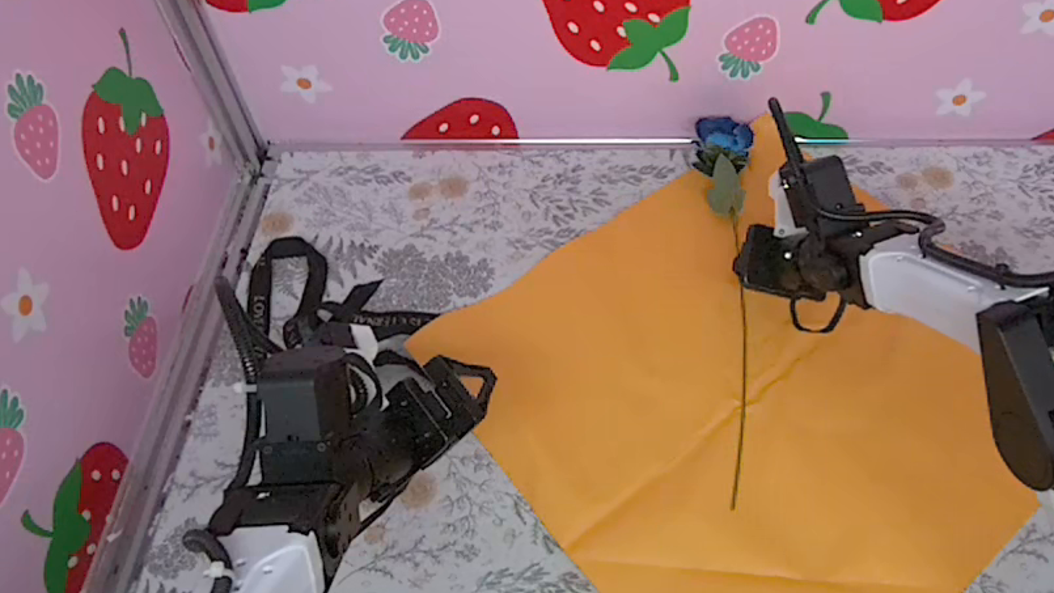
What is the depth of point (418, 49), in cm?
117.0
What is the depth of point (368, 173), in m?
1.22
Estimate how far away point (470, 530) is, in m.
0.92
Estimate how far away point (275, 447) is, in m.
0.67
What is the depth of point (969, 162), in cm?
123.4
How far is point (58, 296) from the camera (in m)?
0.87
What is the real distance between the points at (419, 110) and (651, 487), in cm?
58.9
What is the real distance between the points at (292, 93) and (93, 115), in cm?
29.0
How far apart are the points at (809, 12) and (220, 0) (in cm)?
68.7
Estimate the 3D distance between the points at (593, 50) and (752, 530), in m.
0.60
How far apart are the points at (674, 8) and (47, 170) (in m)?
0.67
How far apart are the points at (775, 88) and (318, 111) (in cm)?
59.2
